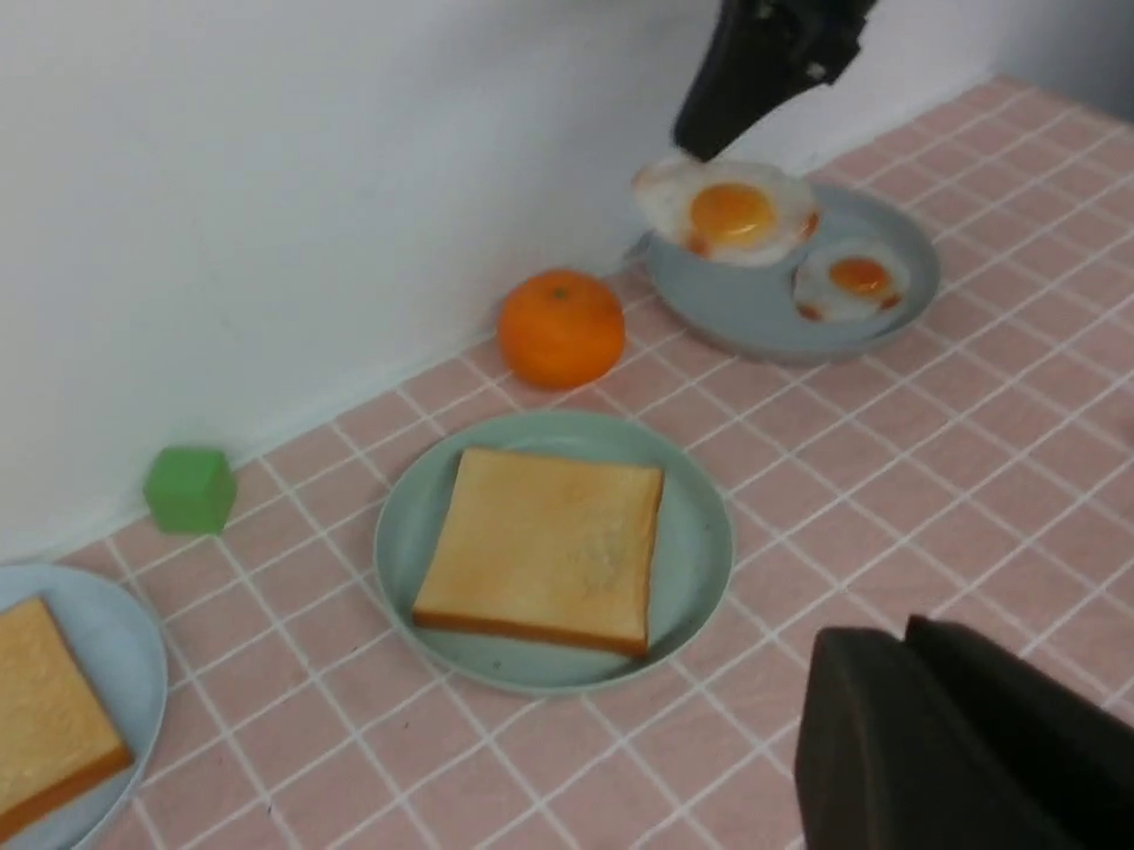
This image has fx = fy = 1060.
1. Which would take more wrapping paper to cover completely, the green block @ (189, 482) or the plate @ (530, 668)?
the plate
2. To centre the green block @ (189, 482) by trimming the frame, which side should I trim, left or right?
right
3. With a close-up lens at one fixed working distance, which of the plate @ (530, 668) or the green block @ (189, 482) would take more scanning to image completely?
the plate
